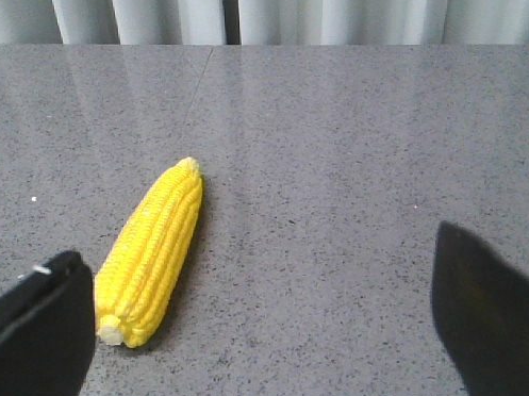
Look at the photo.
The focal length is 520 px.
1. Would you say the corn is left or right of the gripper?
left
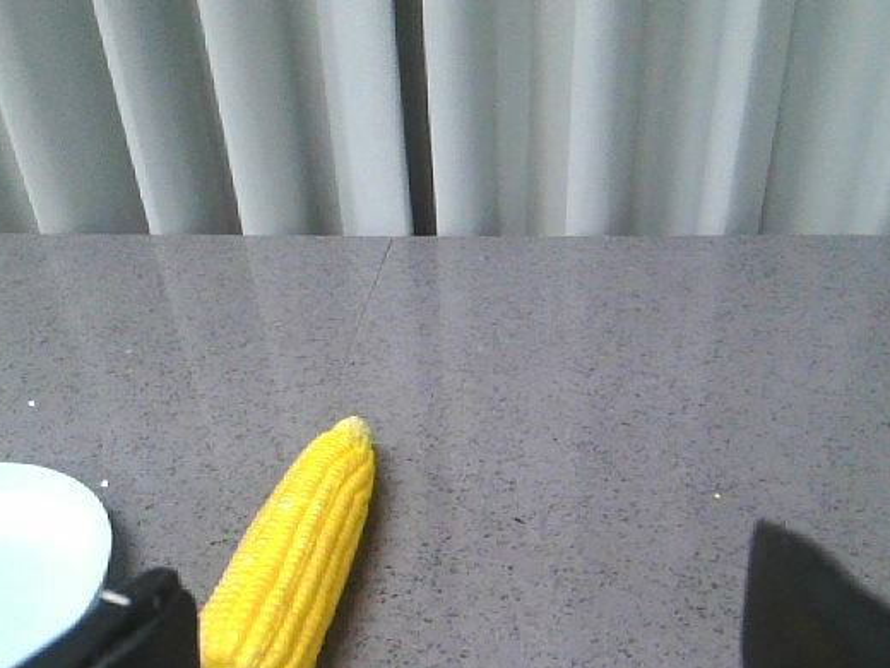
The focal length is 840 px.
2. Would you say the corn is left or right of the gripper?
left
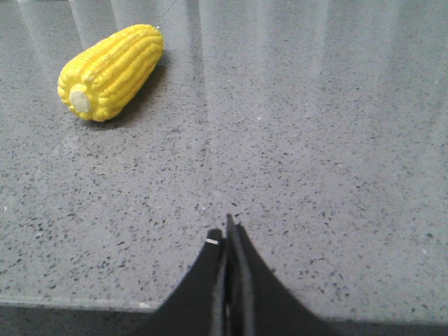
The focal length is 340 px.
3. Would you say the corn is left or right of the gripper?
left
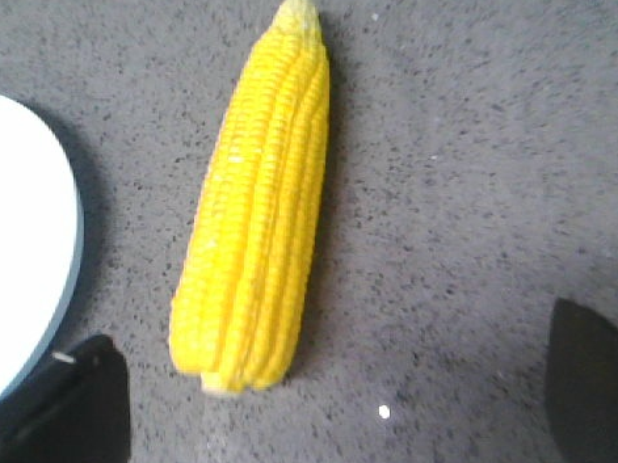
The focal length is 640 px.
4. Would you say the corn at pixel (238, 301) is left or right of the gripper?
left
